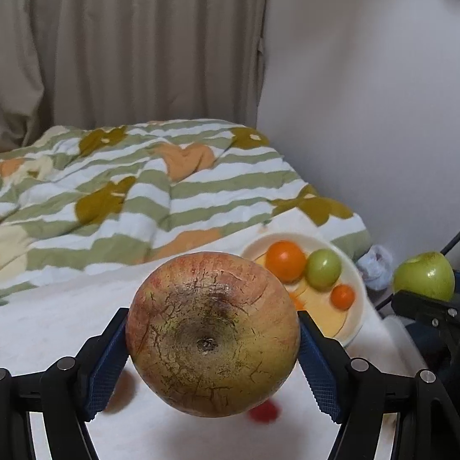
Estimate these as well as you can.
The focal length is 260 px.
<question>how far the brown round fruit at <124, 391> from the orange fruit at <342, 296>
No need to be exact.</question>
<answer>30 centimetres</answer>
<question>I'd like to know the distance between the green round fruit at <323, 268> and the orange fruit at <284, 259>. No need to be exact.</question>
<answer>6 centimetres</answer>
